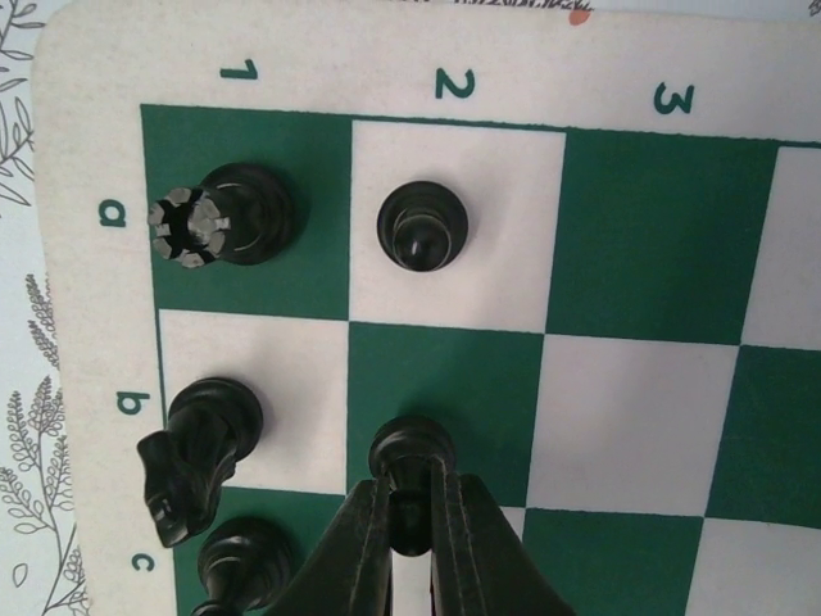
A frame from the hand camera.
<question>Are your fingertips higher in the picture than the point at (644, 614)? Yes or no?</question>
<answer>Yes</answer>
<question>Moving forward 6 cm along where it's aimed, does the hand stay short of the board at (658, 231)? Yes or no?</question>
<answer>No</answer>
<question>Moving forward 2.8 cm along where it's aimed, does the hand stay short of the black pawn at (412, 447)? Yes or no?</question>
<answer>No</answer>
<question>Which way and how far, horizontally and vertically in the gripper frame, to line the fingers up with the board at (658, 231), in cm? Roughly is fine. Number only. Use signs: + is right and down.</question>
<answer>4, -4</answer>
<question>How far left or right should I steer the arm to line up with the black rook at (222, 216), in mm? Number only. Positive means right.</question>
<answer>-27</answer>
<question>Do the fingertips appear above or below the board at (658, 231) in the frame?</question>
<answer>Below</answer>
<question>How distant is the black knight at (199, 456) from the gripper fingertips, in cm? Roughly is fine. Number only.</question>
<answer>4</answer>
